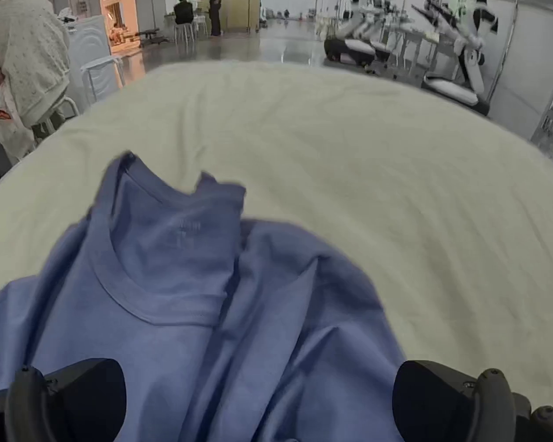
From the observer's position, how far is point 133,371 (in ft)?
0.32

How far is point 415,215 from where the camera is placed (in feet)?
0.71

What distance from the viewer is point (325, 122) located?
342 millimetres

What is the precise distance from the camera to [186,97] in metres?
0.41

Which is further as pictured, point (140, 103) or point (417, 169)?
point (140, 103)

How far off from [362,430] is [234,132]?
31.9 centimetres

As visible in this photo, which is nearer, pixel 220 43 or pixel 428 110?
pixel 428 110

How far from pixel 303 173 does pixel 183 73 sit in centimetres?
53.7

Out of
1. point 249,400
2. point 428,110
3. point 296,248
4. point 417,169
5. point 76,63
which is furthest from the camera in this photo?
point 76,63

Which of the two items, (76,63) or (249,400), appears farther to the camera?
(76,63)

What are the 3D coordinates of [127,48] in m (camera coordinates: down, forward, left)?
(-4.625, 4.716, 3.742)

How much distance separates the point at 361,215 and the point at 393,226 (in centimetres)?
3.0

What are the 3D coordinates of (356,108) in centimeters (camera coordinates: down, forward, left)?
(-20.2, 40.6, -14.4)

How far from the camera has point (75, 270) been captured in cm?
12.5

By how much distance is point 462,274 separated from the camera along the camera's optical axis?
0.563 feet

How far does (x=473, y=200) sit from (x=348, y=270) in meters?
0.24

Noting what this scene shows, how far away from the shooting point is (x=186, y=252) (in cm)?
14.4

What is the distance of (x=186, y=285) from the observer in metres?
0.13

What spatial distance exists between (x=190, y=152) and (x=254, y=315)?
0.693 feet

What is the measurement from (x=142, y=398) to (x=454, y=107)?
0.93 meters

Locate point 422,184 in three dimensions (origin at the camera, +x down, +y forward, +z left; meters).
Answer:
(-0.045, 0.257, -0.169)

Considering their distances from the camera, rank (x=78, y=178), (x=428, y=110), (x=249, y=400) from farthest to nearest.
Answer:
(x=428, y=110), (x=78, y=178), (x=249, y=400)

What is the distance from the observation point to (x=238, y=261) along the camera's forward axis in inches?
5.72
